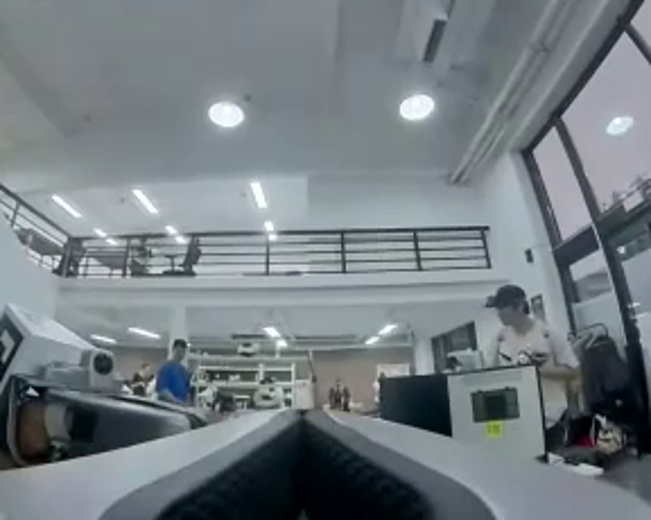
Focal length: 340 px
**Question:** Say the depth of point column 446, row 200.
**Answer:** Around 6.21 m.

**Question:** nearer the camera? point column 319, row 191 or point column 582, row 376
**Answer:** Point column 582, row 376 is in front.

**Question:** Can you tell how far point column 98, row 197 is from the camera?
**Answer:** Approximately 6.49 m.

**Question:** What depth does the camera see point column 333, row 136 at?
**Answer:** Around 6.00 m.

